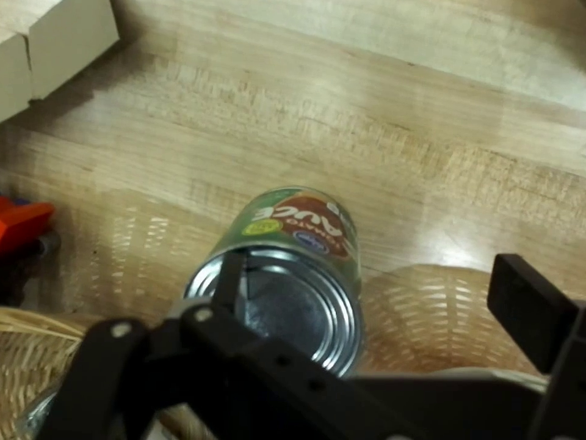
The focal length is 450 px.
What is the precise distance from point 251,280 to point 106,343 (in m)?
0.059

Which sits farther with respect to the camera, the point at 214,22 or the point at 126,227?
the point at 126,227

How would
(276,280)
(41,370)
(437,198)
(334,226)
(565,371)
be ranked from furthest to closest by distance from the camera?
(41,370)
(437,198)
(334,226)
(276,280)
(565,371)

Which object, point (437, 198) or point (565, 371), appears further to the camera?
point (437, 198)

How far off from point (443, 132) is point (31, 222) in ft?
0.652

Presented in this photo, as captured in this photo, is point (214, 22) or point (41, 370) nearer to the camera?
point (214, 22)

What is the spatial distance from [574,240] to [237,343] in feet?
0.590

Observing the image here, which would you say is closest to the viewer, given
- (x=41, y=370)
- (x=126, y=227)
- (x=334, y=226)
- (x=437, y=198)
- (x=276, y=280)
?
(x=276, y=280)

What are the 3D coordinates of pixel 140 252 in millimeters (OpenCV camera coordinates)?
(-84, 18, 245)

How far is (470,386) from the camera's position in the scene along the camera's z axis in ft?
0.304

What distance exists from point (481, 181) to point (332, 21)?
97mm

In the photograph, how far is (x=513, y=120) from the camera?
194 mm

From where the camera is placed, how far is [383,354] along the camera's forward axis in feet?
0.800

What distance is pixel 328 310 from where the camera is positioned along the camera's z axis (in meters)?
0.150

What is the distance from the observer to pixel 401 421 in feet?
0.240

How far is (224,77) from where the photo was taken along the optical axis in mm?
206

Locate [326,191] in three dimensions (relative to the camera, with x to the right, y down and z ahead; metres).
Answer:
(0.016, -0.014, 0.217)

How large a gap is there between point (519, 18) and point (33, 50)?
0.212 m

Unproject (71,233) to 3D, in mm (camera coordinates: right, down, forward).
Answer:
(-123, 7, 247)

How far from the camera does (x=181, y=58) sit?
0.206 metres

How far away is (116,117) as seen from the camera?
220 millimetres

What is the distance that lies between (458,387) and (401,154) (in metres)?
0.132

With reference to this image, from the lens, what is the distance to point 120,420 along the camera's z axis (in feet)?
0.269
